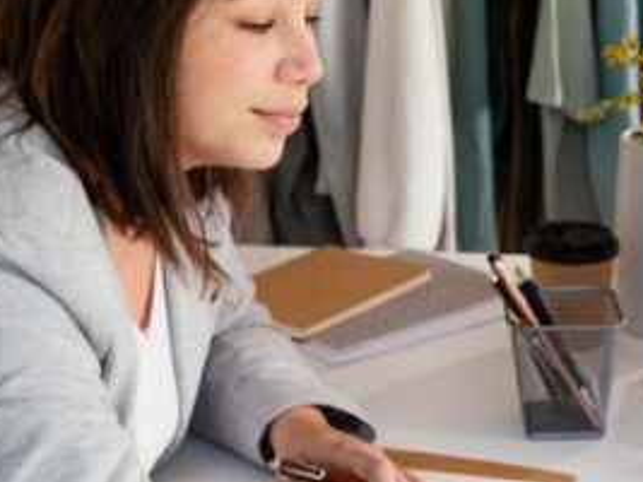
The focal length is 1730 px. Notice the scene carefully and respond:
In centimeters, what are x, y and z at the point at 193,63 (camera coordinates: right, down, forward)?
(-9, -12, 121)

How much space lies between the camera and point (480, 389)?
1.53 m

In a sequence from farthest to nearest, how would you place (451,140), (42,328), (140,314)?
(451,140) > (140,314) > (42,328)

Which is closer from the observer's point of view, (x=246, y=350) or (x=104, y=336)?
(x=104, y=336)

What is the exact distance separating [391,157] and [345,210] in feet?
0.50

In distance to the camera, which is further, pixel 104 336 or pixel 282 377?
pixel 282 377

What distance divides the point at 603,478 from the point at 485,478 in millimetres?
92

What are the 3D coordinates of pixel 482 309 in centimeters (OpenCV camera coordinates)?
(16, 7, 170)

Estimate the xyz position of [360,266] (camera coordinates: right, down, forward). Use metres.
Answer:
(0.04, 0.03, 1.79)

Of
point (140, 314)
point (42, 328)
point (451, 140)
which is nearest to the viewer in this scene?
point (42, 328)

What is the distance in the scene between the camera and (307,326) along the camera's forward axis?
1670mm

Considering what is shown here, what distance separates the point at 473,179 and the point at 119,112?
1488 mm

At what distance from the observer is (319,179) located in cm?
269

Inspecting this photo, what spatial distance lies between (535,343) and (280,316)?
14.1 inches

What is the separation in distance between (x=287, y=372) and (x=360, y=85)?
1.23 m

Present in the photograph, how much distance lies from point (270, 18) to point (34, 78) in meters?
0.17

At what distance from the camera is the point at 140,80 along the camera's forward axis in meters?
1.19

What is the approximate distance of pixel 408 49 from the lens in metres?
2.51

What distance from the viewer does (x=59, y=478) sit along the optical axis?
1058mm

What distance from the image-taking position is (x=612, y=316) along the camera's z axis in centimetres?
145

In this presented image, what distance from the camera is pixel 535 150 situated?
267 cm

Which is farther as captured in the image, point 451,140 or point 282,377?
point 451,140

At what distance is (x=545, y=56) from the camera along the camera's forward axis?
8.11 ft
